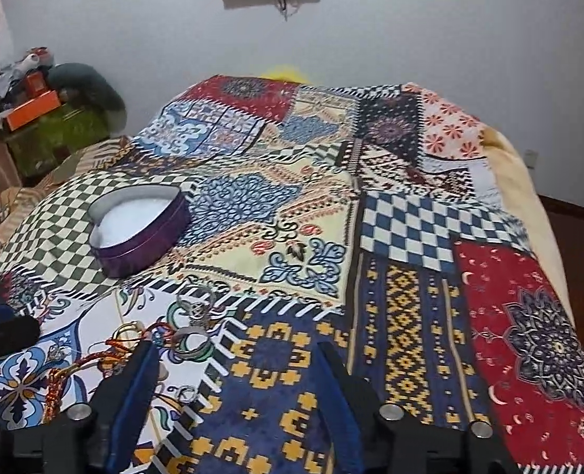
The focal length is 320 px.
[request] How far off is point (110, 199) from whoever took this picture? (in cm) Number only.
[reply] 29.1
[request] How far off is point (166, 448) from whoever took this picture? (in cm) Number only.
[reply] 10.5
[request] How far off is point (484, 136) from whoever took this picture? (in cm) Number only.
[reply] 54.2
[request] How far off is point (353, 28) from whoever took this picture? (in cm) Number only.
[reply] 114.7
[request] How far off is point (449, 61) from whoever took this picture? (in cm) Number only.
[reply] 113.1
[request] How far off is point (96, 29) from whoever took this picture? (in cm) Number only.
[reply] 123.7
